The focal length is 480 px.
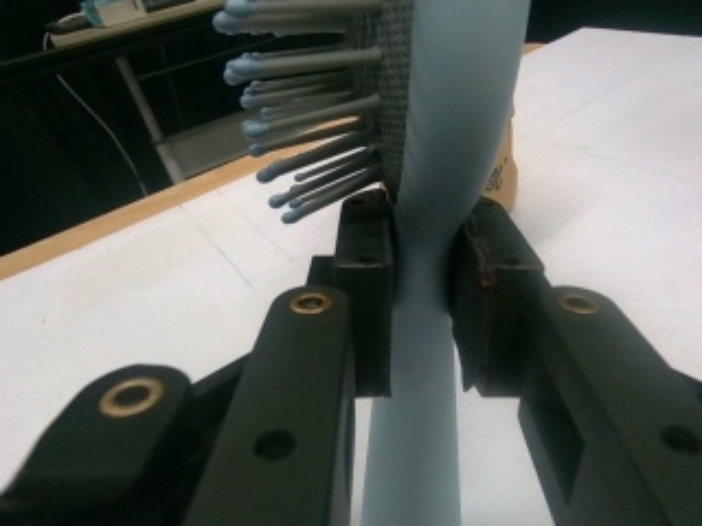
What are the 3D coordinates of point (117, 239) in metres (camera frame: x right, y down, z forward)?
(-0.176, -0.017, 0.376)

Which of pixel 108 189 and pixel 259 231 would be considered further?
pixel 108 189

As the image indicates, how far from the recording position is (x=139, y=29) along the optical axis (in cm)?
100.5

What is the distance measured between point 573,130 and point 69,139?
4.815 feet

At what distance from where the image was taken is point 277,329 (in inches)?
2.90

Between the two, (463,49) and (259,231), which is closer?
(463,49)

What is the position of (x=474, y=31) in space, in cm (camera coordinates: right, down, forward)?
(1.8, -3.3, 6.7)

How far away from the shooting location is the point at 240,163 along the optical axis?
508 millimetres

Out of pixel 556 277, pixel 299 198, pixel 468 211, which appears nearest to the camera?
pixel 468 211

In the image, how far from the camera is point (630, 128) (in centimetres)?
34.0

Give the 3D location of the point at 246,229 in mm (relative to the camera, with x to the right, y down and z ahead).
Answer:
(-73, -24, 346)

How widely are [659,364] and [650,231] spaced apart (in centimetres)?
21.9

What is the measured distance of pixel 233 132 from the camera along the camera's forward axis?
1722 mm

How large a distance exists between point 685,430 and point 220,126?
70.19 inches

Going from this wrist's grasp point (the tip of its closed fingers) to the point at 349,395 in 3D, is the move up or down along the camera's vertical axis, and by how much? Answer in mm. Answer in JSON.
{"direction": "down", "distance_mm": 23}

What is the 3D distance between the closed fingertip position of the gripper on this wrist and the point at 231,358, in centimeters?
16.0

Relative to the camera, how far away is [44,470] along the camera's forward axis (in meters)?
0.053

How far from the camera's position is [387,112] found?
10.3 centimetres

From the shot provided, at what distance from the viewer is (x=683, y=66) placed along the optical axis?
16.14 inches

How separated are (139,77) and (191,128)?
0.216m

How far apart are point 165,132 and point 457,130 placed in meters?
1.694

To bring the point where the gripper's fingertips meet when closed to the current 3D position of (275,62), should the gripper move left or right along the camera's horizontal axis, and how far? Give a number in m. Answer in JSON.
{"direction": "left", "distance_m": 0.030}

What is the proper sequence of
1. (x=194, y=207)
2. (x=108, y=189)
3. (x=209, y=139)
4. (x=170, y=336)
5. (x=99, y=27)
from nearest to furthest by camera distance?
(x=170, y=336)
(x=194, y=207)
(x=99, y=27)
(x=108, y=189)
(x=209, y=139)

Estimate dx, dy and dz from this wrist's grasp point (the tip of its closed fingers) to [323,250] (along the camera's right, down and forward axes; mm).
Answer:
(-31, -3, 192)

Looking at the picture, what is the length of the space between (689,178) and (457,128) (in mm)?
272

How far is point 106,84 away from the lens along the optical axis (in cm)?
146.8
